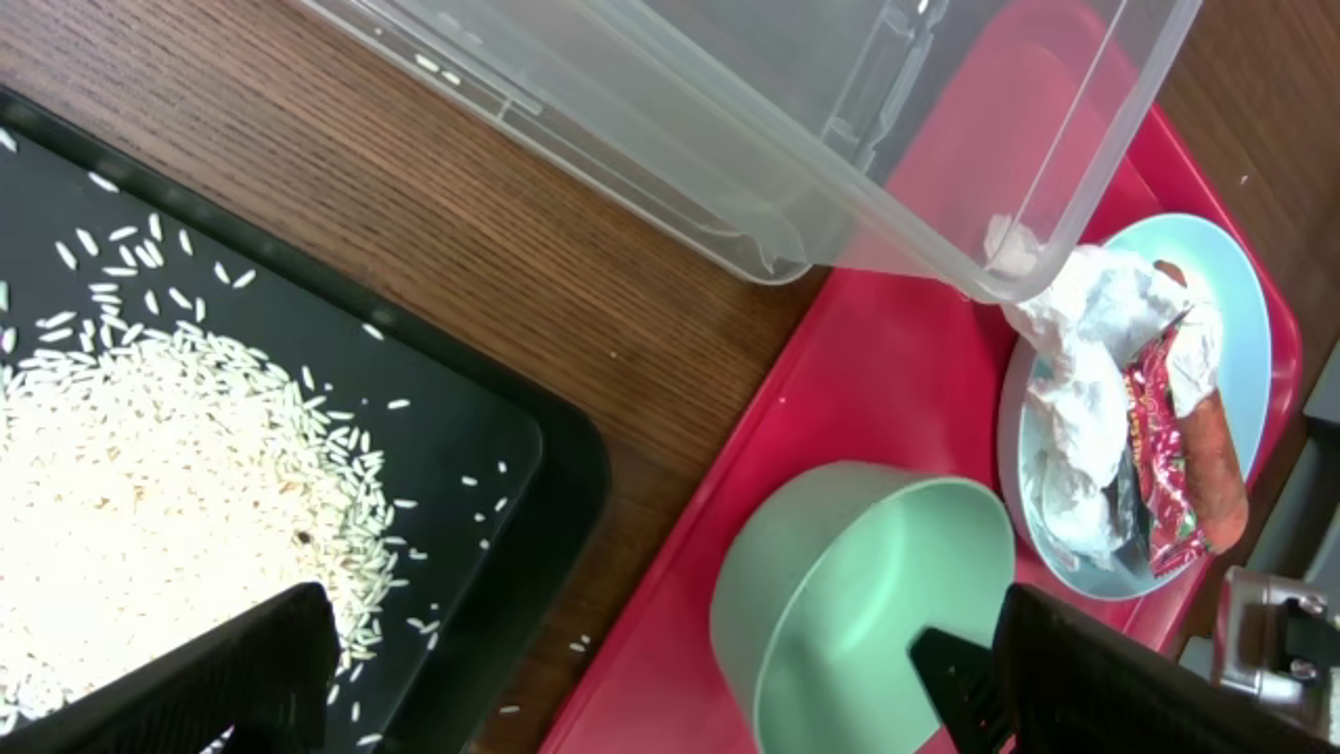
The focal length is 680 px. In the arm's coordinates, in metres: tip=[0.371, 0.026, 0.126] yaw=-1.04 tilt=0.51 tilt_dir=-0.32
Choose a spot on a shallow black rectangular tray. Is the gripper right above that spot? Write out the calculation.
Shallow black rectangular tray: at (482, 419)
Spot straight below the gripper: (505, 433)
Offset right in the image ≈ -0.007 m
Offset up in the image ≈ 0.005 m
Image right, in the arm's axes = (cos(yaw), sin(yaw)) = (cos(-1.04), sin(-1.04)) = (0.506, -0.862)
Image up, in the arm's axes = (-sin(yaw), cos(yaw)) = (0.862, 0.506)
Move = offset right × image right + offset up × image up = -0.007 × (0.506, -0.862) + 0.005 × (0.862, 0.506) = (0.001, 0.009) m
Target = tip + move = (0.371, 0.026) + (0.001, 0.009) = (0.372, 0.035) m
Distance to move = √(0.001² + 0.009²) = 0.009 m
Lined up (within 0.02 m)? 0.009 < 0.02, so yes
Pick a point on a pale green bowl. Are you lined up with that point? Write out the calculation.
Pale green bowl: at (872, 551)
Spot straight below the gripper: (505, 433)
Offset right in the image ≈ 0.141 m
Offset up in the image ≈ -0.057 m
Image right, in the arm's axes = (cos(yaw), sin(yaw)) = (cos(-1.04), sin(-1.04)) = (0.506, -0.862)
Image up, in the arm's axes = (-sin(yaw), cos(yaw)) = (0.862, 0.506)
Move = offset right × image right + offset up × image up = 0.141 × (0.506, -0.862) + (-0.057) × (0.862, 0.506) = (0.022, -0.150) m
Target = tip + move = (0.371, 0.026) + (0.022, -0.150) = (0.393, -0.124) m
Distance to move = √(0.022² + (-0.150)²) = 0.152 m
Lined up (within 0.02 m)? 0.152 ≥ 0.02, so no
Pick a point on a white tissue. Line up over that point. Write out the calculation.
White tissue: at (1110, 302)
Spot straight below the gripper: (505, 433)
Offset right in the image ≈ 0.234 m
Offset up in the image ≈ 0.043 m
Image right, in the arm's axes = (cos(yaw), sin(yaw)) = (cos(-1.04), sin(-1.04)) = (0.506, -0.862)
Image up, in the arm's axes = (-sin(yaw), cos(yaw)) = (0.862, 0.506)
Move = offset right × image right + offset up × image up = 0.234 × (0.506, -0.862) + 0.043 × (0.862, 0.506) = (0.155, -0.180) m
Target = tip + move = (0.371, 0.026) + (0.155, -0.180) = (0.526, -0.154) m
Distance to move = √(0.155² + (-0.180)²) = 0.238 m
Lined up to begin with (within 0.02 m)? 0.238 ≥ 0.02, so no
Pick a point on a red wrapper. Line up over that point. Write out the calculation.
Red wrapper: at (1179, 543)
Spot straight below the gripper: (505, 433)
Offset right in the image ≈ 0.312 m
Offset up in the image ≈ -0.072 m
Image right, in the arm's axes = (cos(yaw), sin(yaw)) = (cos(-1.04), sin(-1.04)) = (0.506, -0.862)
Image up, in the arm's axes = (-sin(yaw), cos(yaw)) = (0.862, 0.506)
Move = offset right × image right + offset up × image up = 0.312 × (0.506, -0.862) + (-0.072) × (0.862, 0.506) = (0.096, -0.305) m
Target = tip + move = (0.371, 0.026) + (0.096, -0.305) = (0.467, -0.279) m
Distance to move = √(0.096² + (-0.305)²) = 0.320 m
Lined up to begin with (within 0.02 m)? 0.320 ≥ 0.02, so no
